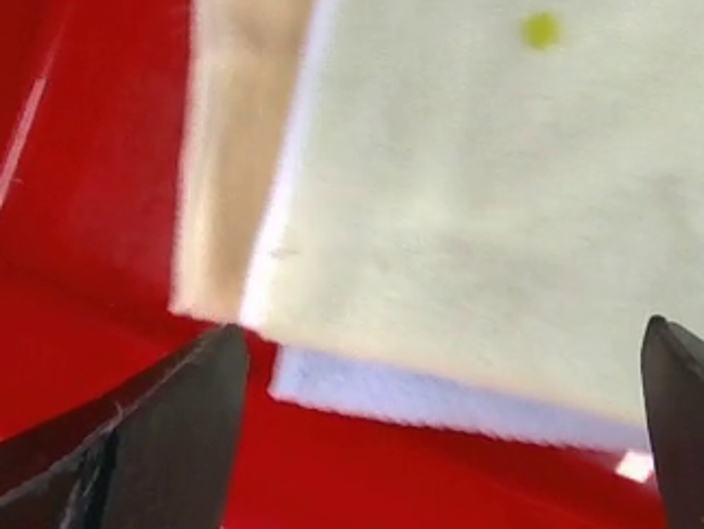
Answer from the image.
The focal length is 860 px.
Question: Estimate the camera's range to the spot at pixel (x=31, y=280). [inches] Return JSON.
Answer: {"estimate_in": 11.2}

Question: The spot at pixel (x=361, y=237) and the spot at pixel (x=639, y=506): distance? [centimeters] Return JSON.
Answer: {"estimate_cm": 13.9}

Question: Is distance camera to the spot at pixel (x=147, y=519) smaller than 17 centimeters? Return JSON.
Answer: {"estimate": true}

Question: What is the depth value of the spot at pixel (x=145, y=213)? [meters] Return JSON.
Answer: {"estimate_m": 0.277}

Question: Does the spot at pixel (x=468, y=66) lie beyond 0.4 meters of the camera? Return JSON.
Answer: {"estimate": false}

